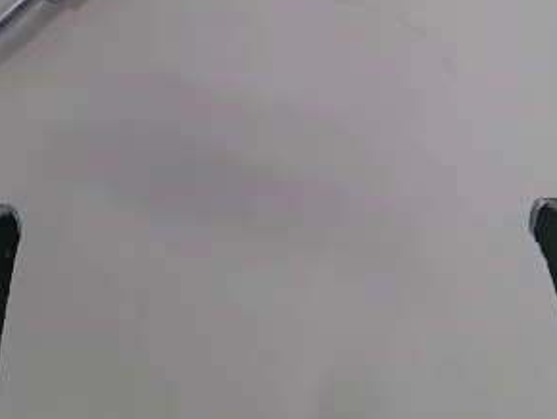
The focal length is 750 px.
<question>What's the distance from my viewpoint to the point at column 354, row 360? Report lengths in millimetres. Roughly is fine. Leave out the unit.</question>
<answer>166</answer>
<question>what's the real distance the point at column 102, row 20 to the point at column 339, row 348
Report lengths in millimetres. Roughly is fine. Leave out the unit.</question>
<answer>112</answer>
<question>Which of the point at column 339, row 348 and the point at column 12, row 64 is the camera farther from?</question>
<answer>point at column 12, row 64</answer>
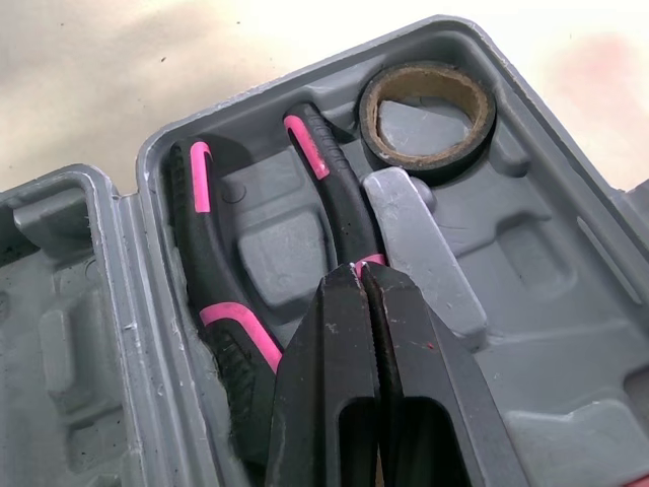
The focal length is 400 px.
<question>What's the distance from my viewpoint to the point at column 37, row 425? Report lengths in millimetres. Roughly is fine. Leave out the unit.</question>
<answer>117</answer>
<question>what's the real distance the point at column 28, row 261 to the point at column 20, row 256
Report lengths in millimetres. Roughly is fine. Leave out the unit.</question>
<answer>4</answer>
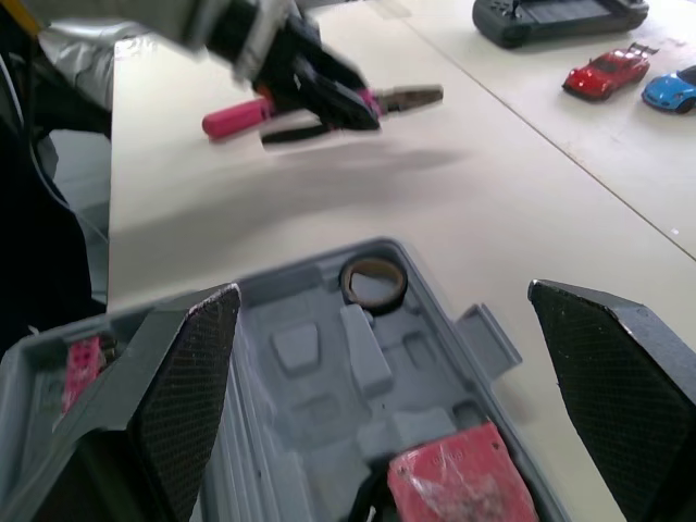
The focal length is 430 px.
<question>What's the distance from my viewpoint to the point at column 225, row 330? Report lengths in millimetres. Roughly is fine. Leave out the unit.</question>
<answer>92</answer>
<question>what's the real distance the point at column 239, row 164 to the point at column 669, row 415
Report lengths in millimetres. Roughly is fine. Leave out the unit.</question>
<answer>379</answer>
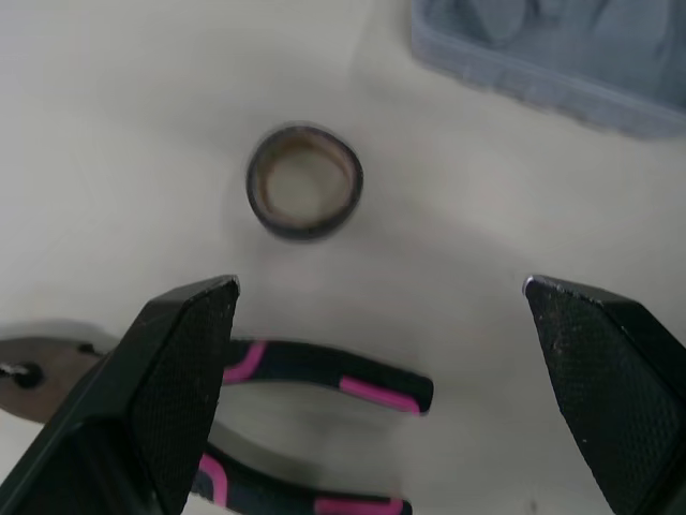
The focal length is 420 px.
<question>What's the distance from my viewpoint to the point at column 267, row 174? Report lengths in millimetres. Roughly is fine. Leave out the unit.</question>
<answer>158</answer>
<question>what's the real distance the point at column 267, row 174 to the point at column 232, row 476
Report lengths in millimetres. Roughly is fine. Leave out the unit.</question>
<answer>102</answer>
